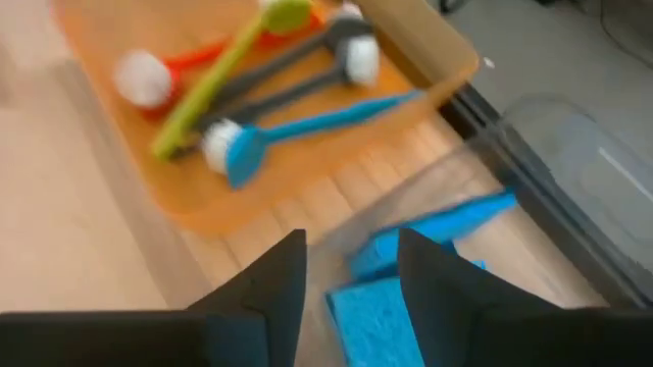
> How far into the scene is the surface at (50, 149), counting from the camera? In metres, please.
0.24
> Taking depth into account, what's the distance between the surface at (50, 149) and the surface at (596, 94)? In metres, please.
2.14
> Judging from the image, how far is the surface at (619, 110) from the surface at (537, 287)? In metres, please.
1.94
> Which of the two, the surface at (596, 94) or the surface at (189, 36), is further from the camera?
surface at (596, 94)
> i need the depth for the surface at (537, 287)
In metres, please.
0.26
> For this image, determine the depth of the surface at (583, 130). In metres, please.
1.52
